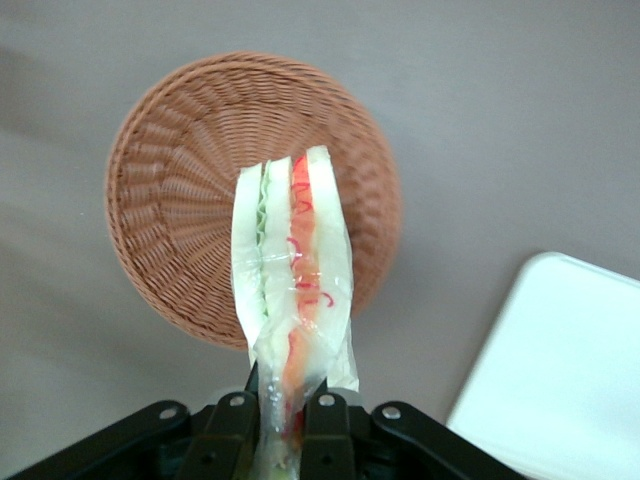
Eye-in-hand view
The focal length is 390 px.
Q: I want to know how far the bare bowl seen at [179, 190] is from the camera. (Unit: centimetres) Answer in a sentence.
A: From where the picture was taken, the bare bowl seen at [179, 190] is about 42.4 centimetres away.
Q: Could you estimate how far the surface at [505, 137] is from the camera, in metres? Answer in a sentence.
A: The surface at [505, 137] appears at a camera distance of 0.400 metres.
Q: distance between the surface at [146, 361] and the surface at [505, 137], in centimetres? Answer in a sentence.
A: distance from the surface at [146, 361] to the surface at [505, 137] is roughly 49.0 centimetres
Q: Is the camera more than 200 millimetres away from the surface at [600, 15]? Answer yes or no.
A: yes
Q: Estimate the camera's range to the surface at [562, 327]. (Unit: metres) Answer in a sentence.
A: The range from the camera to the surface at [562, 327] is 0.438 metres.
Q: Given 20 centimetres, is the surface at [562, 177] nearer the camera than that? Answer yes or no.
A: no
